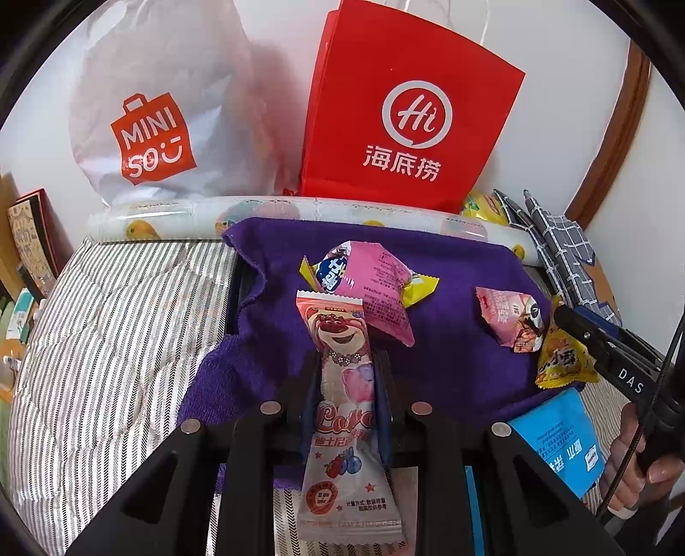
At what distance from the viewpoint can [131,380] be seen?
0.440 ft

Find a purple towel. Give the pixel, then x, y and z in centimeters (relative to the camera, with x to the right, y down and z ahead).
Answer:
[454, 364], at (9.0, 6.2, 20.5)

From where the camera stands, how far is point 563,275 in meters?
0.310

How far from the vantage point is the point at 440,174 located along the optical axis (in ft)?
0.968

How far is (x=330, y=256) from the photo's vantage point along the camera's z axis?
0.633 ft

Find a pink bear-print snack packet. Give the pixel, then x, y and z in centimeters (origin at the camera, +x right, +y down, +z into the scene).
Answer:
[345, 402], at (-0.1, 4.3, 9.6)

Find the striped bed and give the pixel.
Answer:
(116,325)

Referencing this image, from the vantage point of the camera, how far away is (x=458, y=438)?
6.2cm

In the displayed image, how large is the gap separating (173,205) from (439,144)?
30.2 cm

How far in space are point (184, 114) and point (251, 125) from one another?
0.239 feet

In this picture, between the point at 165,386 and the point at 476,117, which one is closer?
the point at 165,386

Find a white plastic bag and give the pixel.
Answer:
(163, 86)

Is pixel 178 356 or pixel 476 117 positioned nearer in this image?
pixel 178 356

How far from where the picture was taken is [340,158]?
0.893 ft

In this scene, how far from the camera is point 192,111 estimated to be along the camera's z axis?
164mm

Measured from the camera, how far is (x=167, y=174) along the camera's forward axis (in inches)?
7.89

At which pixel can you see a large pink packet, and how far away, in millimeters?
[377,287], 169 millimeters

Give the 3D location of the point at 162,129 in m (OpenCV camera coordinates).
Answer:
(-0.175, -0.153, 0.167)

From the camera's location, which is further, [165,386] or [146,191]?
[146,191]

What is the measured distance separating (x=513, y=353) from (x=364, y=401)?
0.674 ft

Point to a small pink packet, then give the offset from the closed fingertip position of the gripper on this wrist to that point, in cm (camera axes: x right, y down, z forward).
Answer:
[510,317], offset (14.6, -1.1, 7.4)

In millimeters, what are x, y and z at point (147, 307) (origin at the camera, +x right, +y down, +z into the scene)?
(-171, 14, 177)

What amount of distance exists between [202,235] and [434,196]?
0.282m
